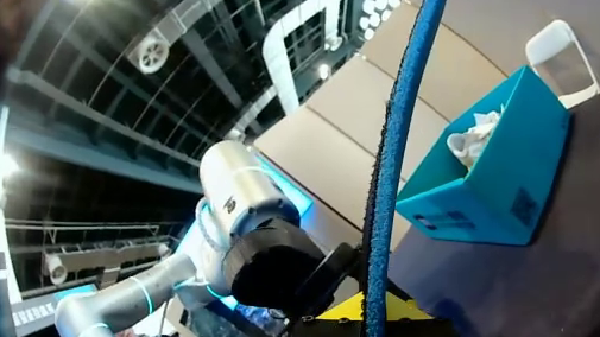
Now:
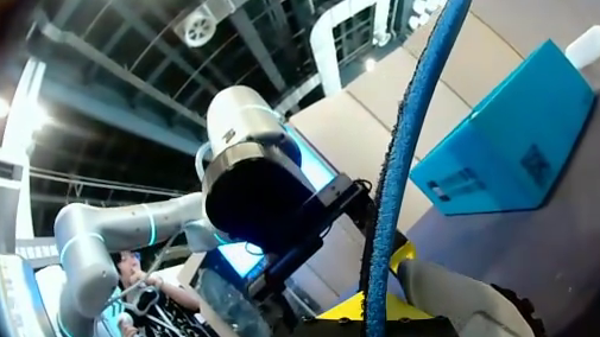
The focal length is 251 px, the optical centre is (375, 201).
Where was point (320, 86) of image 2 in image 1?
[276, 97]
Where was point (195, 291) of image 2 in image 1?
[188, 329]
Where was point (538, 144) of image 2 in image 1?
[524, 186]
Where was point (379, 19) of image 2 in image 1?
[330, 24]
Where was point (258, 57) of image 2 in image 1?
[212, 76]
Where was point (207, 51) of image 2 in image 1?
[162, 76]
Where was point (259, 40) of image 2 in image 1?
[212, 59]
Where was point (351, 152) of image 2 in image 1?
[320, 171]
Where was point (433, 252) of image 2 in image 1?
[428, 280]
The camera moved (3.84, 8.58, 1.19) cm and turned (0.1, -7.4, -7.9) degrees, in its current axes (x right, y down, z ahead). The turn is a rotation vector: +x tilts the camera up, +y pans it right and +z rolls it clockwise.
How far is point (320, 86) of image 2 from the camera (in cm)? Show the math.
Same point in image 1: (276, 97)
Lens distortion: too large to triangulate
Depth by eye ≈ 562.9 cm
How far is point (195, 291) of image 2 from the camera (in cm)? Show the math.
Same point in image 1: (188, 329)
Lens distortion: too large to triangulate
Depth by eye ≈ 202.4 cm
